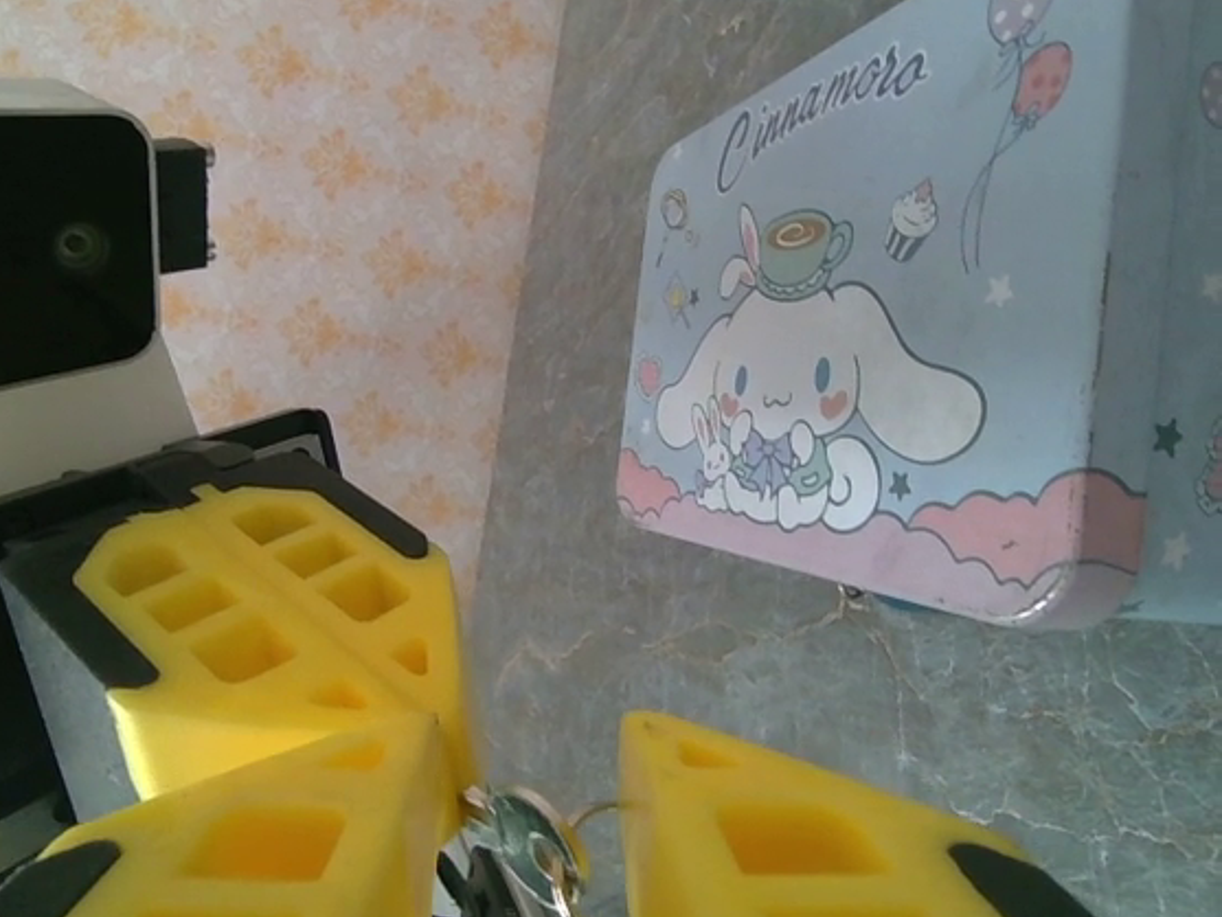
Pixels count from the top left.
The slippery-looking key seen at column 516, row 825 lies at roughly 9.2 cm from the camera.
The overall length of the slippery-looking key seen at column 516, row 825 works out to 1.5 cm.
